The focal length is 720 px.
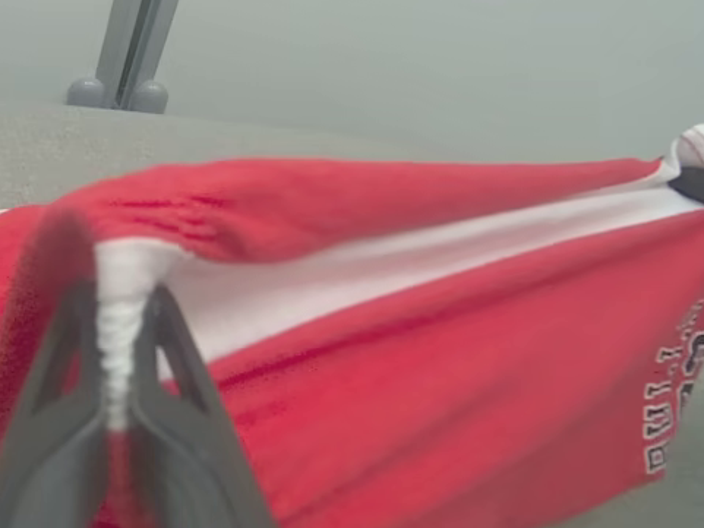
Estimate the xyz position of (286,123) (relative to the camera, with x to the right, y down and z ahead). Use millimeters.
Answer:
(-78, -170, 885)

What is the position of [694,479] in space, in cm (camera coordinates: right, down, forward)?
(14.4, 9.4, 36.6)

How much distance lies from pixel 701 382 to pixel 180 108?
0.569 m

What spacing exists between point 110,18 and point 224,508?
710 millimetres

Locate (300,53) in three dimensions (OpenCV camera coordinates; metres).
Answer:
(-0.057, -0.238, 0.826)

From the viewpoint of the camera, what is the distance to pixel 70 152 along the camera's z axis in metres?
0.361

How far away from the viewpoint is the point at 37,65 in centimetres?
67.3

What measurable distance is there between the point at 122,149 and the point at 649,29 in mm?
845

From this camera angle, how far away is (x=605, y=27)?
1.003 m

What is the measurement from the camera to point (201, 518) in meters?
0.066

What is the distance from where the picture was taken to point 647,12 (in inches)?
39.89

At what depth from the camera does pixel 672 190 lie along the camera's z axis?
0.326 metres

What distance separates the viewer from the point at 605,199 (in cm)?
29.1

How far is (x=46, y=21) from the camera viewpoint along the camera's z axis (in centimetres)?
64.9

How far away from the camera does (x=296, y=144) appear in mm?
475
